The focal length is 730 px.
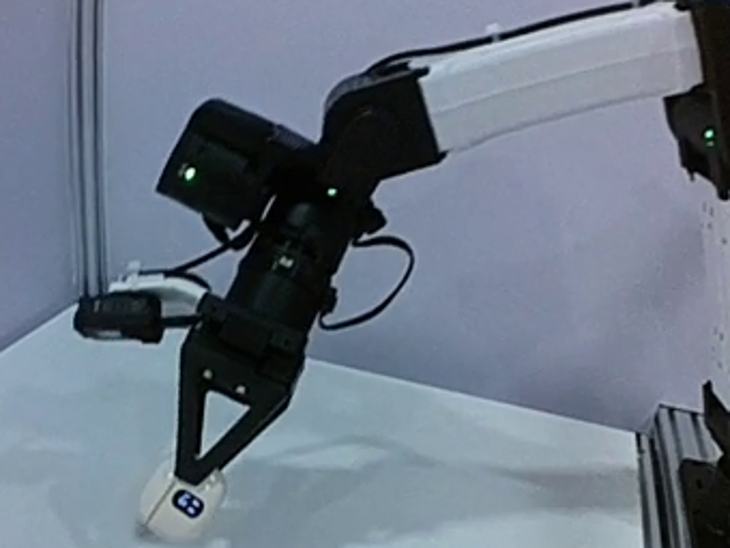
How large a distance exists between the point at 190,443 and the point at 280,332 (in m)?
0.085

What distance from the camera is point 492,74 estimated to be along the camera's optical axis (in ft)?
1.355

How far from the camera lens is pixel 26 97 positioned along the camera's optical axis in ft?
2.427

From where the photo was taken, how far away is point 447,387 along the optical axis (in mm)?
861

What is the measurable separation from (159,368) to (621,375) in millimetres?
519

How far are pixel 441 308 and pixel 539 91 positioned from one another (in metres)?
0.438

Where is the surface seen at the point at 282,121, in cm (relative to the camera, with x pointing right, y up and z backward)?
(-9.0, 17.1, -80.3)

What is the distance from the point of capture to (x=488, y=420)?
74.3 cm

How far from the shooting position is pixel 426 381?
0.866 metres

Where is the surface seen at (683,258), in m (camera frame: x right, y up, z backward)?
(0.345, 0.020, -0.741)

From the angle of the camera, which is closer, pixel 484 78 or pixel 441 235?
pixel 484 78

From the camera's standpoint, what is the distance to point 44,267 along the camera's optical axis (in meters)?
0.831

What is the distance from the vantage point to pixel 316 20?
0.754m

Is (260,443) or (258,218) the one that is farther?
(260,443)

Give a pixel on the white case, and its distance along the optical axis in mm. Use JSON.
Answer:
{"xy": [179, 503], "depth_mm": 417}

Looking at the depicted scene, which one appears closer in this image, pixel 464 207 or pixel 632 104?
pixel 632 104

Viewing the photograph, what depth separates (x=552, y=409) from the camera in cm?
83.7

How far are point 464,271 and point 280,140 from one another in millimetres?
415
